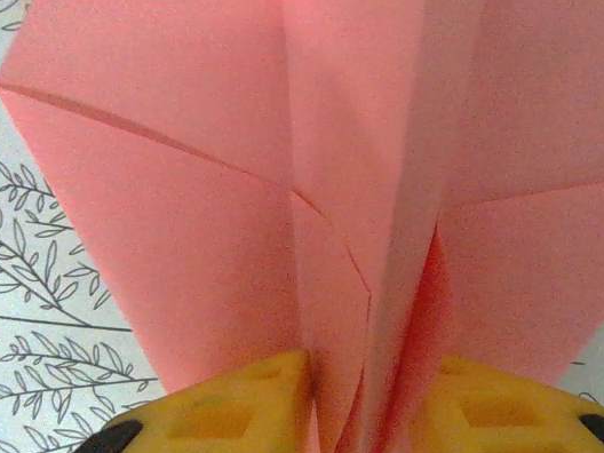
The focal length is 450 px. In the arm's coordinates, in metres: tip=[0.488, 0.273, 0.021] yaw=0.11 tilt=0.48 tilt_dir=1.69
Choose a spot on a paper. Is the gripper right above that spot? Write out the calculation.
Paper: pixel (343, 92)
Spot straight below the gripper: (359, 370)
Error right in the image: about -0.002 m
Error up in the image: about 0.056 m
Image right, in the arm's axes = (cos(yaw), sin(yaw)) = (cos(0.11), sin(0.11)) = (0.994, 0.110)
Image up, in the arm's axes = (-sin(yaw), cos(yaw)) = (-0.110, 0.994)
Move = error right * image right + error up * image up = -0.002 * (0.994, 0.110) + 0.056 * (-0.110, 0.994) = (-0.008, 0.055) m
Goal = tip + move = (0.488, 0.273) + (-0.008, 0.055) = (0.480, 0.328) m
Length of the move = sqrt((-0.008)^2 + 0.055^2) = 0.056 m
Lined up (within 0.02 m)? 0.056 >= 0.02, so no
